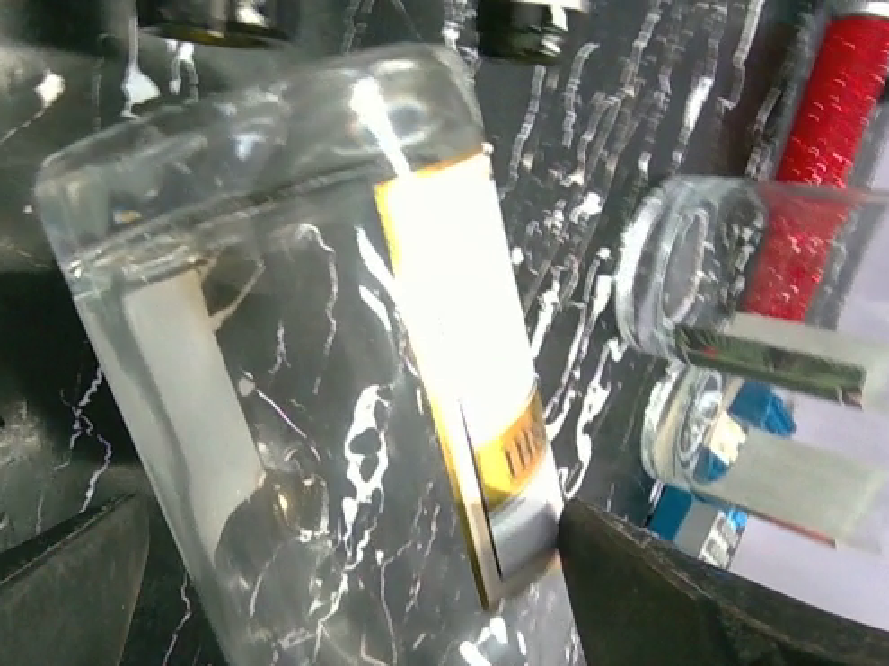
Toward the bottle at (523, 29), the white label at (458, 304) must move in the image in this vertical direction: up.
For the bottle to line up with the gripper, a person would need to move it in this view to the left.
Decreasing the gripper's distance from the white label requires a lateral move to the right.
